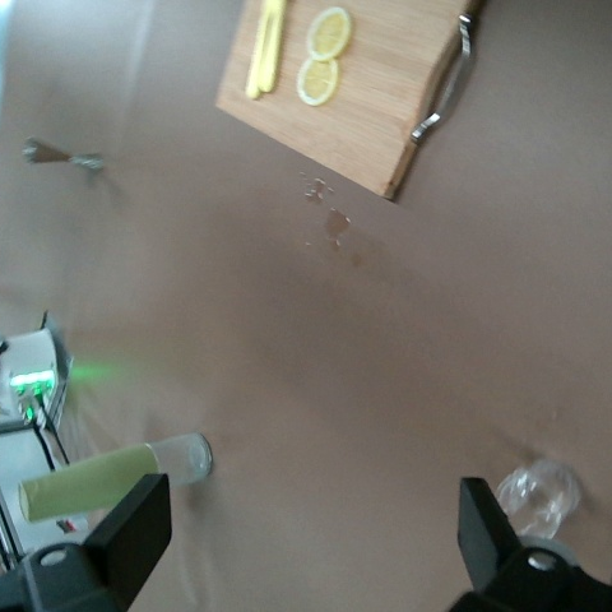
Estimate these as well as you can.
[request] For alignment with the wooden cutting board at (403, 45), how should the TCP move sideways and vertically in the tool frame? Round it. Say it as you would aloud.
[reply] six centimetres right, twenty-eight centimetres up
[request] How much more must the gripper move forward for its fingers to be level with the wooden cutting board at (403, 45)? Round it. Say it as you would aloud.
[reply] thirty-five centimetres
